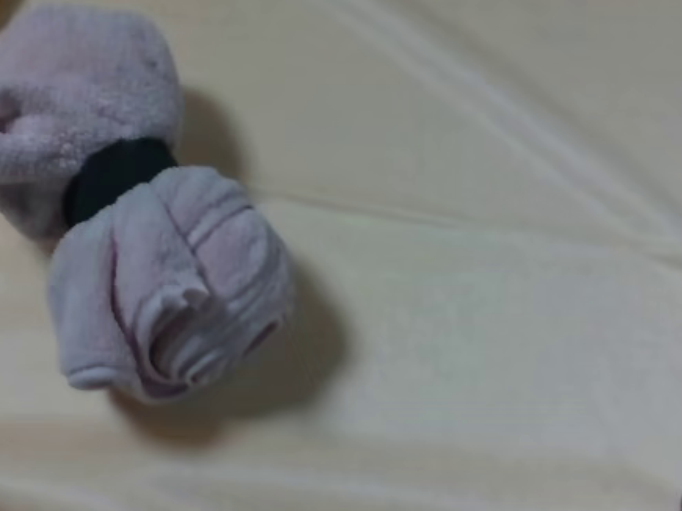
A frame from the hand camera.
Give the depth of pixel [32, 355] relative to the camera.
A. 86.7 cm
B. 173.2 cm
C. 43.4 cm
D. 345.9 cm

C.

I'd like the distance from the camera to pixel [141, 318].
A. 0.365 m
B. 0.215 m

A.

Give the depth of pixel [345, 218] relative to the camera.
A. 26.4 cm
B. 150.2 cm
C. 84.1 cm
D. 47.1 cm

D.

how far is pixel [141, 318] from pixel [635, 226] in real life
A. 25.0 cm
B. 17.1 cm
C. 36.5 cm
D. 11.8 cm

A.

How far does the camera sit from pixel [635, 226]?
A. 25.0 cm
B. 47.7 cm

B.

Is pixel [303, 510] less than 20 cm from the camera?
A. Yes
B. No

B.

